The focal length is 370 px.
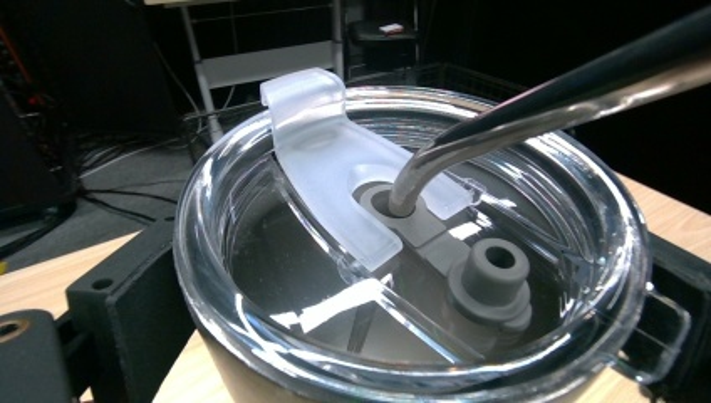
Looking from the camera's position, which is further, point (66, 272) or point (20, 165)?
point (20, 165)

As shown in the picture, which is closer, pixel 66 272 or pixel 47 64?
pixel 66 272

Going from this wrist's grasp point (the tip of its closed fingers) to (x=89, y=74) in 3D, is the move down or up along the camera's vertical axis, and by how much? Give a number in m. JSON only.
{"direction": "up", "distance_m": 0.600}

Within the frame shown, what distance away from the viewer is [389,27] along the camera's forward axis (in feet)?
6.99

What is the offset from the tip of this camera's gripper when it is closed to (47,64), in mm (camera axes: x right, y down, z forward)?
(-1465, -656, 1594)

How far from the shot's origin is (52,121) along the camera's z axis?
174.3 cm

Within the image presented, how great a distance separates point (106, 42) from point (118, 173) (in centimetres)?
59.0

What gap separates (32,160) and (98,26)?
2.014 ft

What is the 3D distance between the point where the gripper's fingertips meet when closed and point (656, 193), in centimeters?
59.1

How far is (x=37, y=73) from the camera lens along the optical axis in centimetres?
171.3

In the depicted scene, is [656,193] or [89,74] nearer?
[656,193]

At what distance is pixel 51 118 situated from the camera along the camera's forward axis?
1.74 meters

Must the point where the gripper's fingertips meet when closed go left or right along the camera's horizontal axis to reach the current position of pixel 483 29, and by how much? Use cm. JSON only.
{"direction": "right", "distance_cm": 47.0}

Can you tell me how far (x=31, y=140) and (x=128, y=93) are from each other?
453 millimetres

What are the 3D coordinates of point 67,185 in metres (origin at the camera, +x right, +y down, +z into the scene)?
(-1.225, -0.070, 1.537)

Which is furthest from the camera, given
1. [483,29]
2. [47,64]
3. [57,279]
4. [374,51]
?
[374,51]

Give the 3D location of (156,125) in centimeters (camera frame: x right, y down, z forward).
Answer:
(-98.1, -37.9, 178.6)

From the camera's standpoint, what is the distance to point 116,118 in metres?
1.82

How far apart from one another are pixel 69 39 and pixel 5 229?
850mm

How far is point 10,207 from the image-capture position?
1.47m

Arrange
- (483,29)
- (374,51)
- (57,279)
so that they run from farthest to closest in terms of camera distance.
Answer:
(374,51) → (483,29) → (57,279)

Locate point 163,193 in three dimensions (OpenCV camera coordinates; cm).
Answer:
(-85.9, -3.6, 162.0)

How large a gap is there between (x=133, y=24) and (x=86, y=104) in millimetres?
597

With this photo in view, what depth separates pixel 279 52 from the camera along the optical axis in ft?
6.40

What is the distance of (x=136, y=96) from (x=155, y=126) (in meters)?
0.16

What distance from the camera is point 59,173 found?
5.003 feet

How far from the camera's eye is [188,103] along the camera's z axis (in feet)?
6.58
